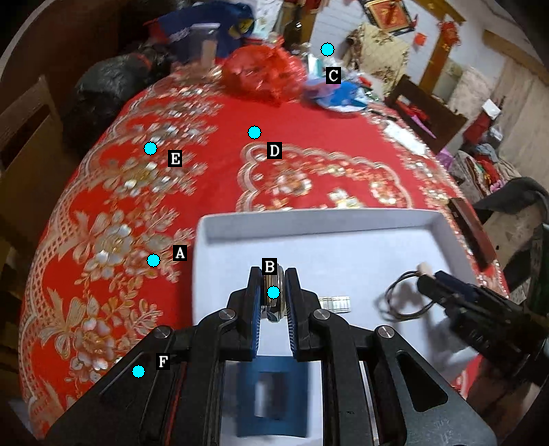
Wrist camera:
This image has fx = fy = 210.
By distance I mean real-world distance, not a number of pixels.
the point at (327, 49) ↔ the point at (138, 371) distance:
287 centimeters
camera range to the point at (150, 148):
26 centimeters
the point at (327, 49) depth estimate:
182 centimeters
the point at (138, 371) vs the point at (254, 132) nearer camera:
the point at (138, 371)
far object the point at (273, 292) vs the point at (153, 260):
the point at (153, 260)
